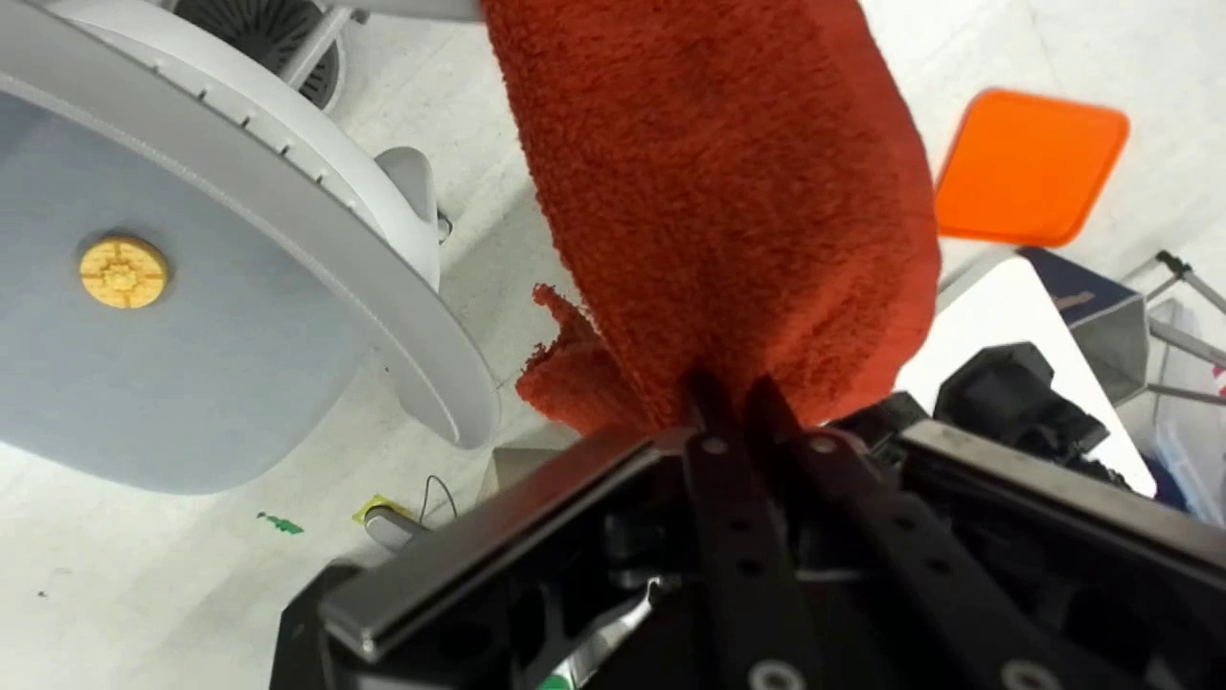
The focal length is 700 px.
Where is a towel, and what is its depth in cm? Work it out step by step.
Pixel: (710, 192)
Endpoints: (545, 217), (933, 200)
Apparent size = √((933 − 545)² + (217 − 200)²) = 388 px
True size ≈ 9.4 cm
Distance = focal length × true size ÷ apparent size = 700 × 9.4 ÷ 388 = 17.0 cm
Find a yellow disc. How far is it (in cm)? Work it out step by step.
Pixel: (124, 272)
Endpoints: (124, 236), (124, 309)
Apparent size = 309 − 236 = 73 px
True size ≈ 7.4 cm
Distance = focal length × true size ÷ apparent size = 700 × 7.4 ÷ 73 = 71.0 cm
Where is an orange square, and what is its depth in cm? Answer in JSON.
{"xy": [1033, 169], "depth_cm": 138.9}
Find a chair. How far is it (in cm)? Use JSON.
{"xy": [317, 220], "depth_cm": 31.2}
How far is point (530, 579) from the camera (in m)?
0.096
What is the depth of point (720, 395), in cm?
15.5
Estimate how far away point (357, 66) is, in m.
1.067
